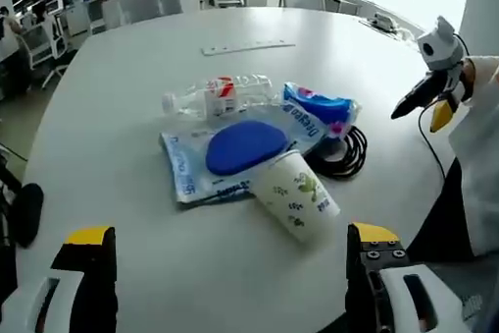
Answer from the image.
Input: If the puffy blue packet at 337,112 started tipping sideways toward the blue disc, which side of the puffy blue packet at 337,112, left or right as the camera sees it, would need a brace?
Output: Left
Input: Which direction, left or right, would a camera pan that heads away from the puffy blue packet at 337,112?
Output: Left
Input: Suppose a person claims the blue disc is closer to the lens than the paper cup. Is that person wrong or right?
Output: Wrong
